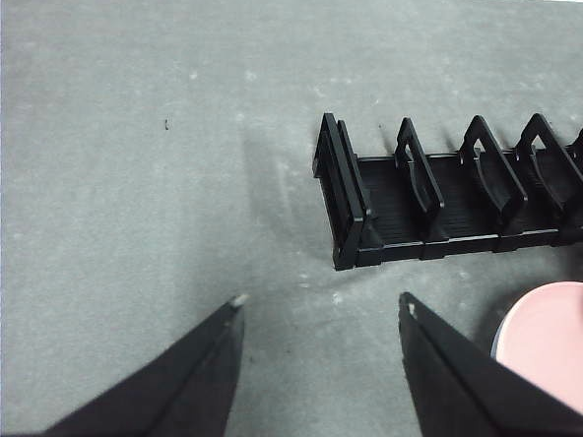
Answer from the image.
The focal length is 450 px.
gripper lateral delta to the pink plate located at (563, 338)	21 centimeters right
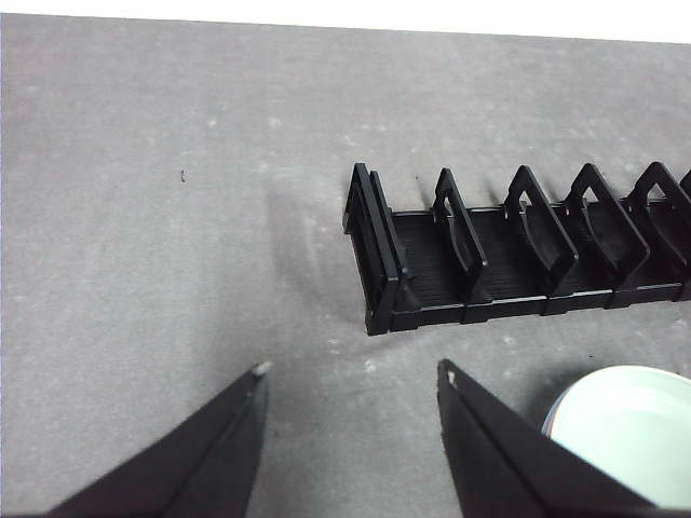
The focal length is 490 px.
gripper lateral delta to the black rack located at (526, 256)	16 centimeters right
